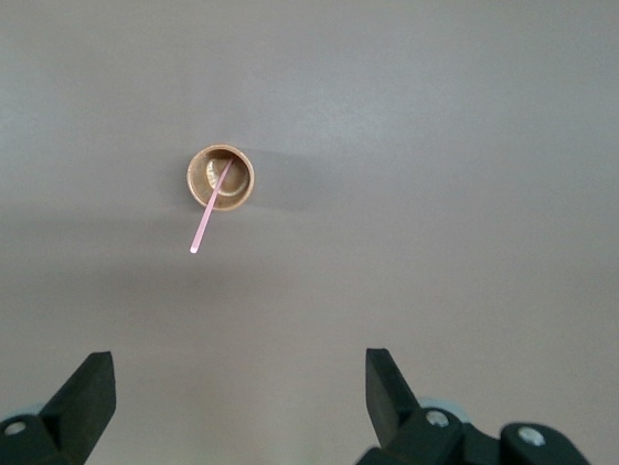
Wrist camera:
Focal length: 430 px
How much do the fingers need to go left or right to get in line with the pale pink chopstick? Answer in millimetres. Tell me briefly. 55 mm left, approximately.
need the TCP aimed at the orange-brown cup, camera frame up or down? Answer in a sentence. Move up in the image.
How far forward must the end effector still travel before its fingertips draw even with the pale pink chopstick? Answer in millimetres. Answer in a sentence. That'd be 379 mm.
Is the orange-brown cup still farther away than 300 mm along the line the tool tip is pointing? Yes.
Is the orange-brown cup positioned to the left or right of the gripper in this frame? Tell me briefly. My answer: left.
